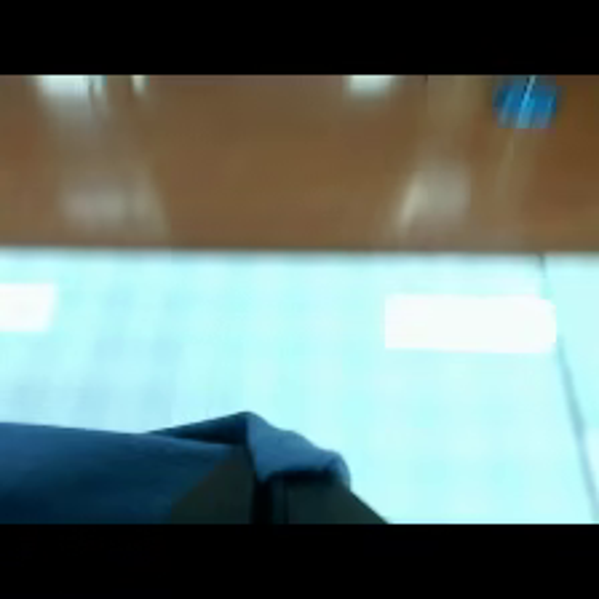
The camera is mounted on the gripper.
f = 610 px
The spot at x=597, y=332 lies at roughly 72.9 centimetres from the camera.
